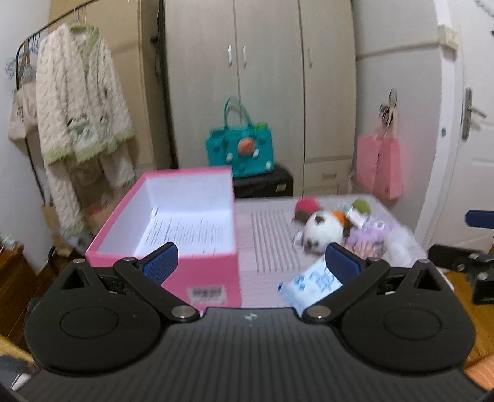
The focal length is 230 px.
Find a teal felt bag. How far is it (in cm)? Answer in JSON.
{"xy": [242, 148], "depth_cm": 96.2}
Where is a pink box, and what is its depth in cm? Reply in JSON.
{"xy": [184, 207], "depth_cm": 51.5}
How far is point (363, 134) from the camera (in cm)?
119.0
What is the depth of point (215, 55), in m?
0.963
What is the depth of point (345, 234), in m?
0.376
